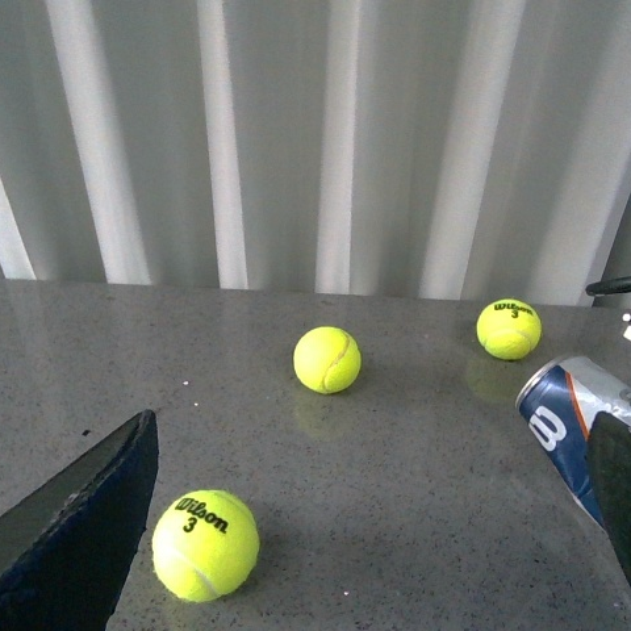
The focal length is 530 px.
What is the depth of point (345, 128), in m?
0.60
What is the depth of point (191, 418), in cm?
49.4
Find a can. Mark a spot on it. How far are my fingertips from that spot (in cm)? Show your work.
Where the fingertips would meet: pixel (366, 433), depth: about 10.2 cm
Can: pixel (561, 400), depth: about 36.1 cm
Ahead = object depth - fingertip depth = 36.1 - 10.2 = 25.9 cm
Right of the fingertips: about 15.8 cm
Down from the fingertips: about 3.2 cm
Total distance = sqrt(ahead^2 + right^2 + down^2) = sqrt(25.9^2 + 15.8^2 + 3.2^2) = 30.5 cm
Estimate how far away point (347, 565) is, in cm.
37.0
